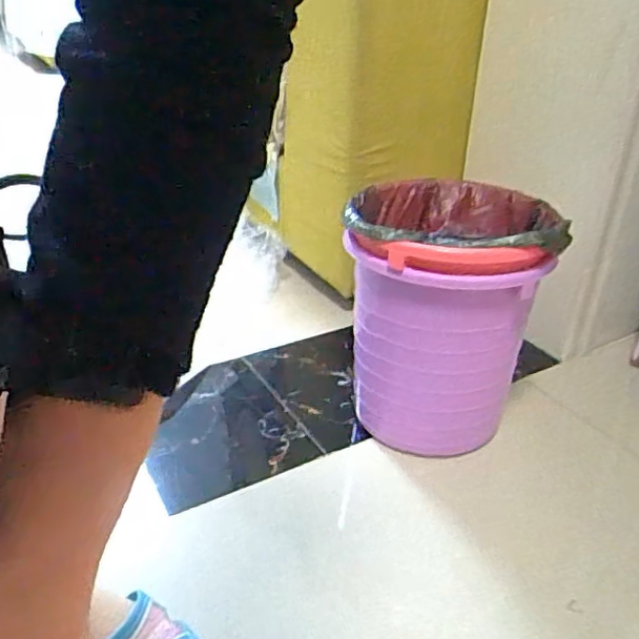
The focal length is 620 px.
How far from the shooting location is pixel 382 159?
0.96 m

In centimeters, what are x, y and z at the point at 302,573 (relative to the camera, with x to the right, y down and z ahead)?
(-1.8, 26.9, 66.0)

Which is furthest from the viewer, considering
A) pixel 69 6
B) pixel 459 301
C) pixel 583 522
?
pixel 583 522

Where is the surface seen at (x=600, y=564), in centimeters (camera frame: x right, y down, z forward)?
(36.8, 32.1, 81.3)

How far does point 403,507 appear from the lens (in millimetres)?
726

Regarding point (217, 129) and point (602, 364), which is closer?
point (217, 129)

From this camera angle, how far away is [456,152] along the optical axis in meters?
1.06

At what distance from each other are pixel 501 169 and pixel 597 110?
0.623 feet

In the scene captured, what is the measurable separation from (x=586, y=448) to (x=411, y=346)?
1.127ft

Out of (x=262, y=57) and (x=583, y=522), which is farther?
(x=583, y=522)

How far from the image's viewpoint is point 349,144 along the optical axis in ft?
3.19

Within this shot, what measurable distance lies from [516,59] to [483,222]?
0.35 metres

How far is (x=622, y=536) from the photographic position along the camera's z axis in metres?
0.83

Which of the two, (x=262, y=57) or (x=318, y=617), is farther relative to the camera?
(x=318, y=617)

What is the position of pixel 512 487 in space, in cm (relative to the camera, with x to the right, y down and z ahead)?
(29.4, 25.5, 94.6)

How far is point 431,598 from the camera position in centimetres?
62.2

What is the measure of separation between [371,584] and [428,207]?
0.48 m

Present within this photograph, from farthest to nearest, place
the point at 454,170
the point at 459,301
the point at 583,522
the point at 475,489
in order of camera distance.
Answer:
1. the point at 454,170
2. the point at 475,489
3. the point at 583,522
4. the point at 459,301

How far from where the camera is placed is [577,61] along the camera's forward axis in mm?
871

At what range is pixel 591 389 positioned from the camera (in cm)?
90.3

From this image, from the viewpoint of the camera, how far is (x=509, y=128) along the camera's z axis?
101.8 cm

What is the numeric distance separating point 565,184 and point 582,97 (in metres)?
0.13

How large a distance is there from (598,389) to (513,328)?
0.30 meters
